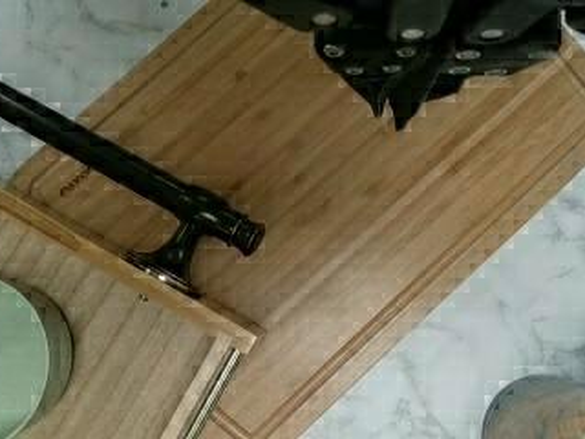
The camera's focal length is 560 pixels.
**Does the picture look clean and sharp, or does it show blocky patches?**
It shows blocky patches

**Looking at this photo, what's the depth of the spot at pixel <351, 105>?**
0.446 metres.

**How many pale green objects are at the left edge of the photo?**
There is one pale green object at the left edge.

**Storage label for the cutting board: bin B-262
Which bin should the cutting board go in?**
Bin B-262

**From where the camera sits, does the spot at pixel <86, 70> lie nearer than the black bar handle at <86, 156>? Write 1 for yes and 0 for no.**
0

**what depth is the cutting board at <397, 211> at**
0.434 metres.

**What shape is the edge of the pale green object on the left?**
Round, like a circle

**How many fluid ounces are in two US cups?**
There are 16 US fluid ounces in two US cups.

